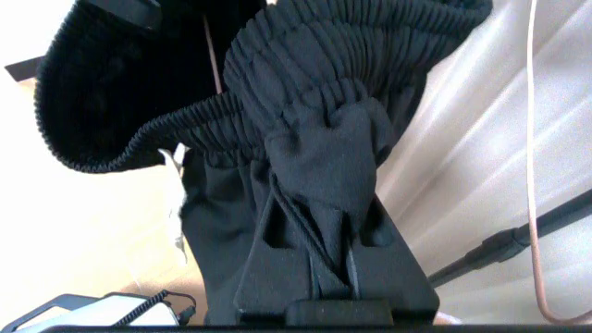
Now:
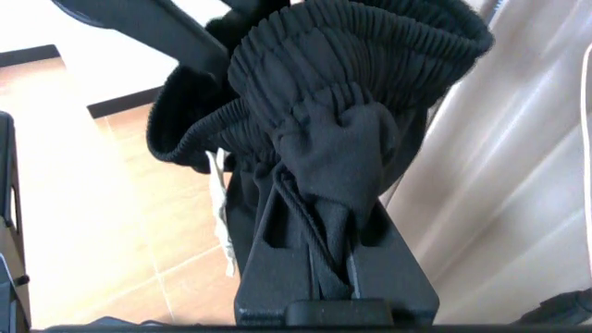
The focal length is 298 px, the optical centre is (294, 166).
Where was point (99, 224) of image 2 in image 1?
[43, 199]
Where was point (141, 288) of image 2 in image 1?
[102, 260]
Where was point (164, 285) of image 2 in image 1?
[126, 255]
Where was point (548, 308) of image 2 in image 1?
[490, 245]
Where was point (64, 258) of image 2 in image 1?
[6, 239]
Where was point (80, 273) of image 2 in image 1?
[29, 253]
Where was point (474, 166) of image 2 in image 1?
[427, 115]
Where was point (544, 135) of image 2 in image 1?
[492, 82]
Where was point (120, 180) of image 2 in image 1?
hidden
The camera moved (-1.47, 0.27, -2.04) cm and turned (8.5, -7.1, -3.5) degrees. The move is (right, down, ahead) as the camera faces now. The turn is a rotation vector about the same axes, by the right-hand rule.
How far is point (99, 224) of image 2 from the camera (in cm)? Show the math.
Same point in image 1: (43, 199)
Lens distortion: small
Without the rotation = (43, 199) rotated by (-8.5, 7.1, 3.5) degrees = (93, 226)
Parallax in x = 93 - 99 = -6 px, too small to triangulate
Estimated depth ~ 114.5 cm
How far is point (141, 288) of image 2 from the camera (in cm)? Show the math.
Same point in image 1: (102, 260)
Lens distortion: small
Without the rotation = (102, 260) rotated by (-8.5, 7.1, 3.5) degrees = (135, 292)
Parallax in x = 135 - 141 = -6 px, too small to triangulate
Estimated depth ~ 101.4 cm
